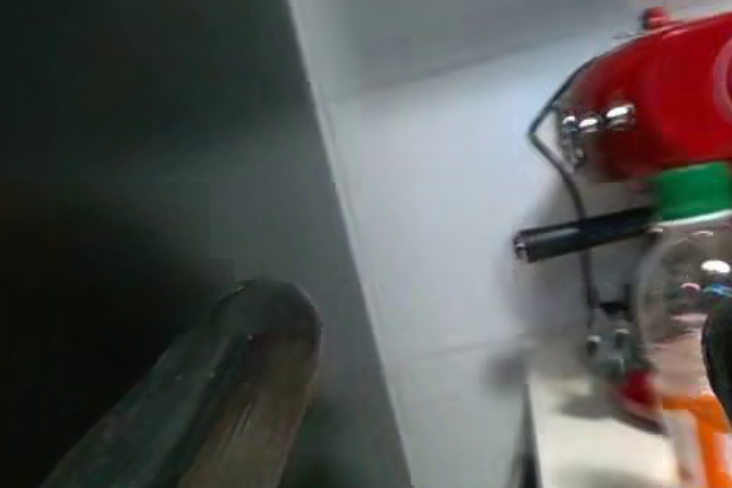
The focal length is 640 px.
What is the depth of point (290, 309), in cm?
9.1
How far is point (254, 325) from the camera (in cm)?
7.9
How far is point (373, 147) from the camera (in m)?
0.654
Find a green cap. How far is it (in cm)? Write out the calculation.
Location: (690, 191)
Edges: (691, 166), (700, 217)
Apparent span = √((700 - 691)² + (217 - 166)²) = 52 px
Real span ≈ 2.1 cm
Distance from the camera = focal length × real span / apparent span = 640 × 2.1 / 52 = 25.8 cm
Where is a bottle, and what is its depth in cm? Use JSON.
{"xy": [704, 262], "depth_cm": 25.3}
